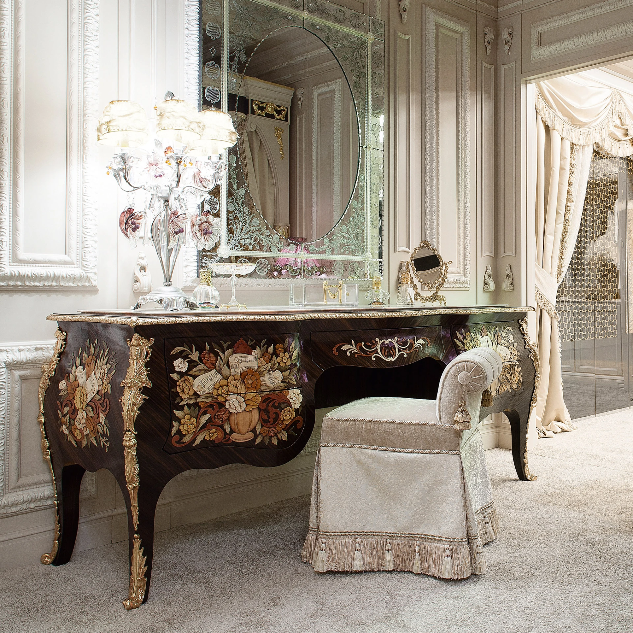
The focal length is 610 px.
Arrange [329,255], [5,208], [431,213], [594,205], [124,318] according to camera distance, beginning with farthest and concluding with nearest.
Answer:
1. [594,205]
2. [431,213]
3. [329,255]
4. [5,208]
5. [124,318]

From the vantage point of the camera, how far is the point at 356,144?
322cm

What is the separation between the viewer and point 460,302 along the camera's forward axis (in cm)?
378

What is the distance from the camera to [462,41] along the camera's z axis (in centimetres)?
380

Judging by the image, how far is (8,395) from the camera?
2.18m

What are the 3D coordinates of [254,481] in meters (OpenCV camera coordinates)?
(-0.29, 0.77, 2.84)

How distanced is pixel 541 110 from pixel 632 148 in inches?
51.6

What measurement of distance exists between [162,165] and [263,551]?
4.91ft

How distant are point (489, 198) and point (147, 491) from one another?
3.01m

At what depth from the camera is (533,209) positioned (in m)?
3.99

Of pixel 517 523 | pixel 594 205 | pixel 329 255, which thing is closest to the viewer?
pixel 517 523

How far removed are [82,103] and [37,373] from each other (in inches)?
40.6

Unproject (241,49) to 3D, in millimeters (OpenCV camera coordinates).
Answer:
(-338, -1199, 2729)

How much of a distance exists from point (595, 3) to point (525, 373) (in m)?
2.22

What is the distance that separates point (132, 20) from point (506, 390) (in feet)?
7.62

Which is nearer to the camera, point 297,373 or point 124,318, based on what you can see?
point 124,318

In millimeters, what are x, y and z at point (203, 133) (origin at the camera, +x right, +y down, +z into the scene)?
(-418, -679, 2256)

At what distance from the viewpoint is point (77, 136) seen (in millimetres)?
2301

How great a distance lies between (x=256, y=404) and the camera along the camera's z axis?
2.04m

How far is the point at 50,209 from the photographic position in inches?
88.5

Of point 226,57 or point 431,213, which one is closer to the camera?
point 226,57

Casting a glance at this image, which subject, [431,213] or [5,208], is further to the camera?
[431,213]

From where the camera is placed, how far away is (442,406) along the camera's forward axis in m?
2.06
